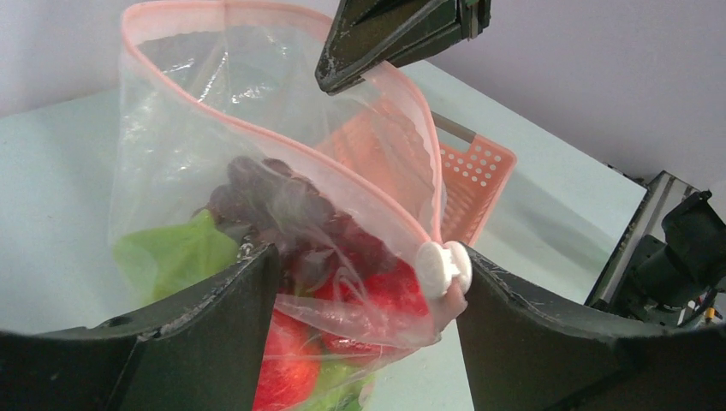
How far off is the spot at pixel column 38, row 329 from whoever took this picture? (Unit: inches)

13.0 in.

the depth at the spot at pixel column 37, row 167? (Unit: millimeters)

448 mm.

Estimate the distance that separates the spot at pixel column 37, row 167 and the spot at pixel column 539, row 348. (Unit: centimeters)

58.2 cm.

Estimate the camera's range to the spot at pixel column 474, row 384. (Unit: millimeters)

114 mm.

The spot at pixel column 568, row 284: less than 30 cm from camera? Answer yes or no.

No.

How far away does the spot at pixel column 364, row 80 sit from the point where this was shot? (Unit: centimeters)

19.9 cm.

